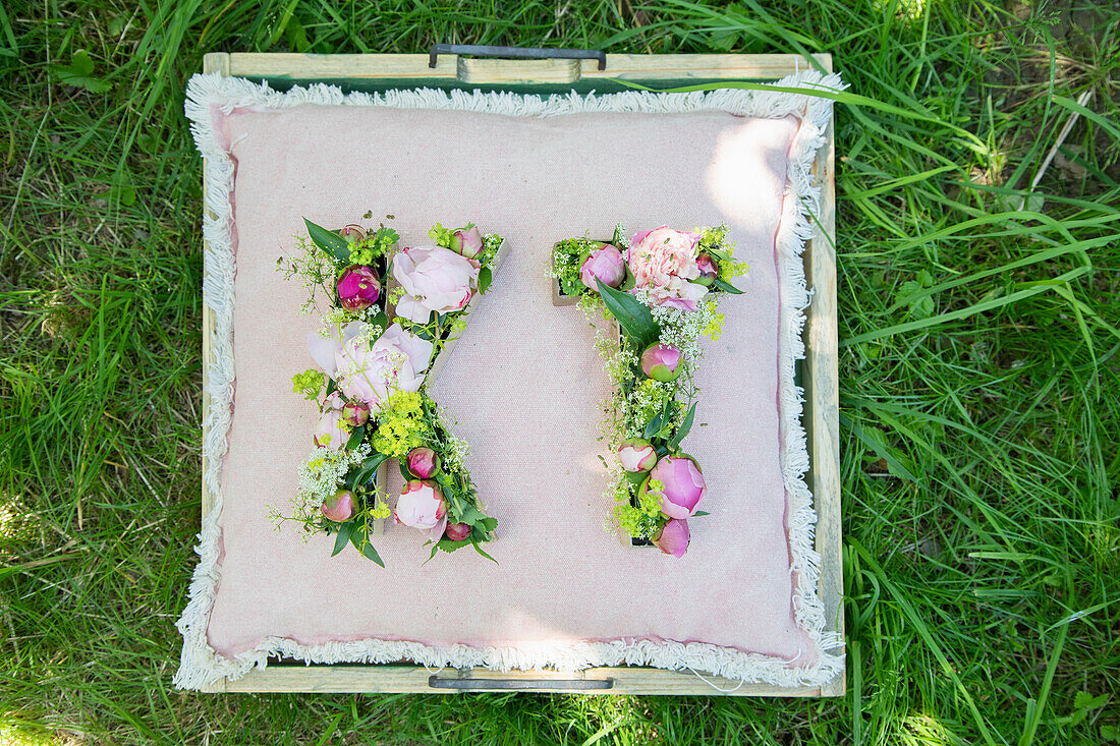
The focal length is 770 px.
Along its longest axis, the metal bracket on tray at (517, 683) measures 138 millimeters.
Along its longest axis, the metal tray handle at (511, 53) measures 133 millimeters.
The metal bracket on tray at (517, 683) is at a depth of 564 millimeters.
Measured from the camera, the metal tray handle at (511, 53) is 574 millimeters away.
The Euclidean distance from the wooden tray at (810, 366) to the square cushion at (512, 386) measures 235 millimeters.
